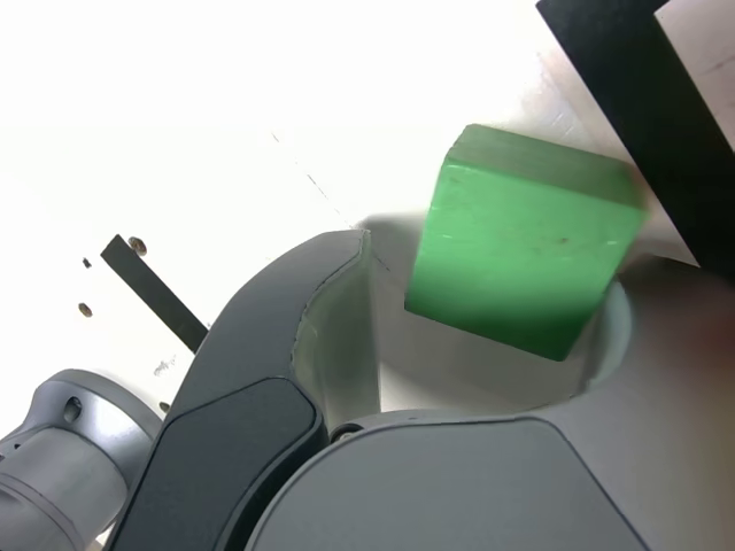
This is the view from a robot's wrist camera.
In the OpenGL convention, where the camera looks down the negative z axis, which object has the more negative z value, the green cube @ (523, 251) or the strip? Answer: the strip
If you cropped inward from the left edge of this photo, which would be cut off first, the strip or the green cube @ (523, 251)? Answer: the strip
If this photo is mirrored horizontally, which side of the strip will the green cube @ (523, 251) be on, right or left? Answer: left
